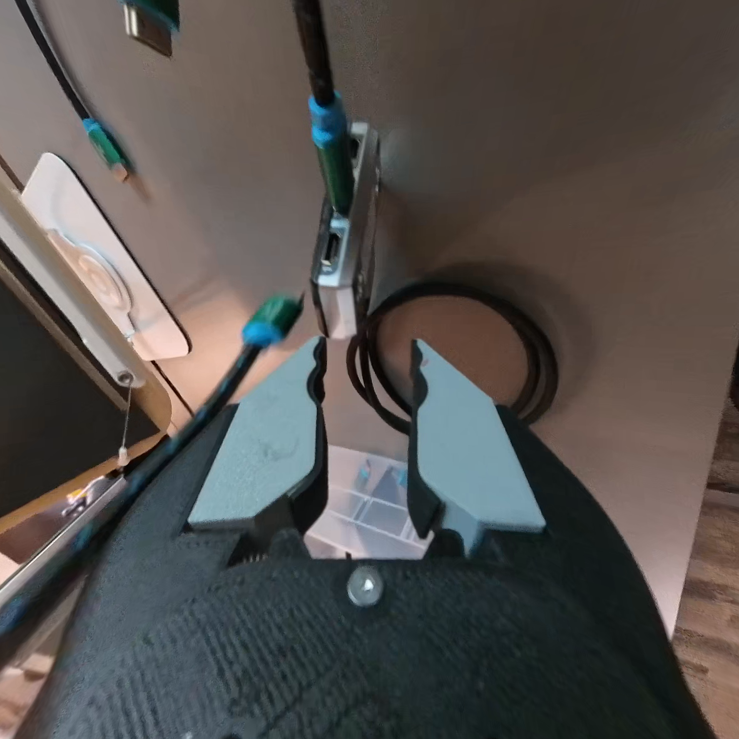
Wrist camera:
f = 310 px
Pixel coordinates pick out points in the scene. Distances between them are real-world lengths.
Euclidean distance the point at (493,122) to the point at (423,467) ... 16 cm
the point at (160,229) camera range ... 29 cm
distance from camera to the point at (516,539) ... 6 cm
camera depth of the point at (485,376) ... 21 cm
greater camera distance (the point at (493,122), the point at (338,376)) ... The point at (338,376)
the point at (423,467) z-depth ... 7 cm
